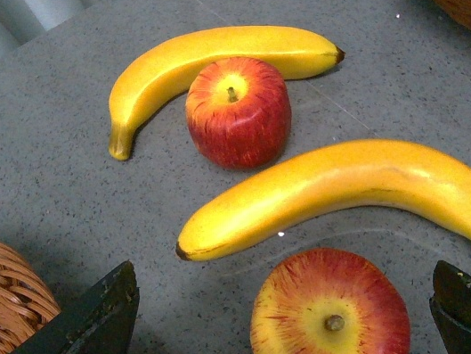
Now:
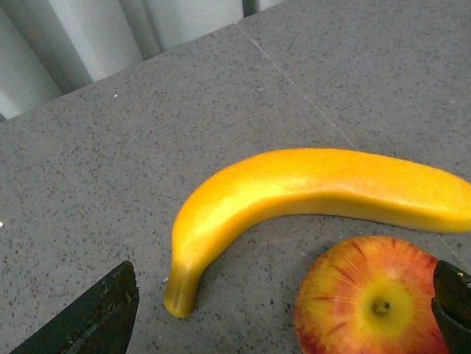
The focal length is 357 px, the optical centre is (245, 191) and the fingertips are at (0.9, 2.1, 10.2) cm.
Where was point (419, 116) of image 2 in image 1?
[298, 8]
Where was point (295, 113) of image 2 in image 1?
[203, 23]
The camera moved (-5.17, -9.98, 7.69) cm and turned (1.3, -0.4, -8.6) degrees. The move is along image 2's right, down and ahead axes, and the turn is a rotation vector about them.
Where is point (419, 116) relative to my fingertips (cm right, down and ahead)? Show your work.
Same point in image 1: (298, 8)
Lens distortion: small
Corrected for the turn = (298, 8) rotated by (-1.3, 0.4, 8.6) degrees = (326, 28)
Parallax in x = 326 - 419 = -93 px
Pixels from centre = 326 - 245 = 81 px
Depth = (focal length * move right - pixels from centre * move ahead) / parallax = (357 * (-5.17) - 81 * 7.69) / (-93) = (-1845.69 - 622.89) / (-93) = -2468.58 / (-93) = 26.5 cm
Right of the camera ~ 13.1 cm
Down from the camera ~ -5.7 cm
Offset = (right, down, depth) - fingertips = (13.1, -5.7, 26.5) - (0.9, 2.1, 10.2) = (12.2, -7.8, 16.3) cm
Between the fingers? no
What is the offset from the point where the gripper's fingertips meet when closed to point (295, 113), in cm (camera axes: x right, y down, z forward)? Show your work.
Same point in image 1: (203, 23)
Lens distortion: small
Corrected for the turn = (203, 23) rotated by (-1.3, 0.4, 8.6) degrees = (231, 29)
Parallax in y = 29 - 113 = -84 px
Pixels from centre = 29 - 191 = -162 px
Depth = (focal length * move down - pixels from centre * move ahead) / parallax = (357 * (-9.98) - (-162) * 7.69) / (-84) = (-3562.86 - (-1245.78)) / (-84) = -2317.08 / (-84) = 27.6 cm
Right of the camera = (x - centre x) * depth / focal length = (295 - 245) * 27.6 / 357 = 3.9 cm
Down from the camera = (y - centre y) * depth / focal length = (113 - 191) * 27.6 / 357 = -6.0 cm
Offset = (right, down, depth) - fingertips = (3.9, -6.0, 27.6) - (0.9, 2.1, 10.2) = (3.0, -8.1, 17.4) cm
Between the fingers? no
